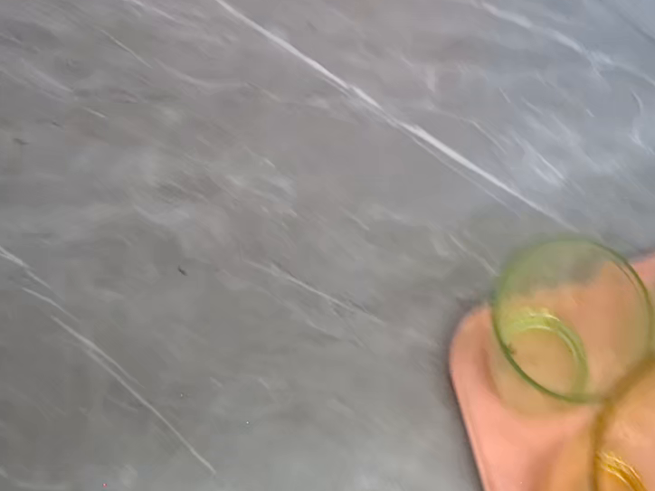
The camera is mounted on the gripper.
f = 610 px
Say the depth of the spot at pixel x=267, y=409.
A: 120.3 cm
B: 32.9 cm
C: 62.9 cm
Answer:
B
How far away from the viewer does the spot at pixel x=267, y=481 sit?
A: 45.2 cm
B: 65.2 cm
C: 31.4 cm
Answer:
C
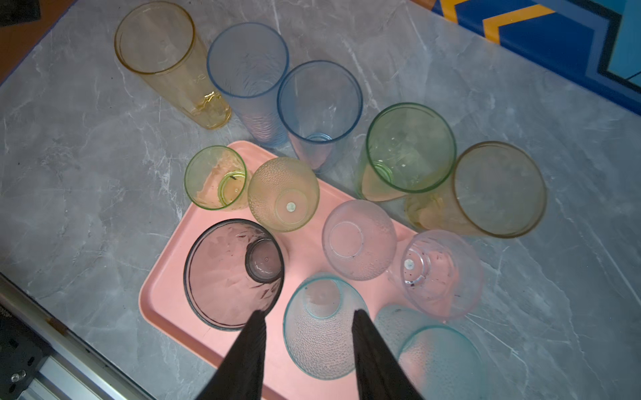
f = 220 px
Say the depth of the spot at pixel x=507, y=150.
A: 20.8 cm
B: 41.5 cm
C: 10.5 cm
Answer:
A
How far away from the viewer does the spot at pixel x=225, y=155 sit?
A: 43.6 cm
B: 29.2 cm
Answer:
B
